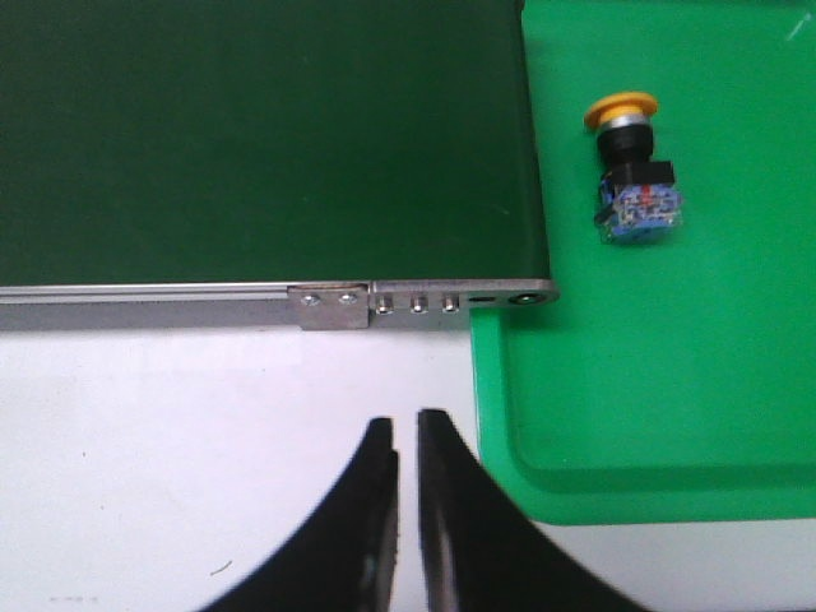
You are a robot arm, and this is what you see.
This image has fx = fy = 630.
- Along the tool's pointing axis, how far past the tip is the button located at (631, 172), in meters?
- around 0.226 m
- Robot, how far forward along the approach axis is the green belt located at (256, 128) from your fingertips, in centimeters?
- around 18.0 cm
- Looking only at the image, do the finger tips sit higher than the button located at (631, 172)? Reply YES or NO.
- NO
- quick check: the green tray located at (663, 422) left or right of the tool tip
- right
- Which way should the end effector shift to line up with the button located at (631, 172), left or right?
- right
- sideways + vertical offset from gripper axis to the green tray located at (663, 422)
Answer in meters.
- right by 0.124 m, down by 0.100 m
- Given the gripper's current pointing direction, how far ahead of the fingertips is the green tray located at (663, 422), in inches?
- around 6.8 in
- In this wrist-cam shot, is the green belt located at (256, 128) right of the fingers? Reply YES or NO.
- NO
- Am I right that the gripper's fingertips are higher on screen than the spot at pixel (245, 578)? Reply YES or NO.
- YES
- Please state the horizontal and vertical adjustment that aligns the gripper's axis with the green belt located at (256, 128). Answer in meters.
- left by 0.068 m, up by 0.041 m
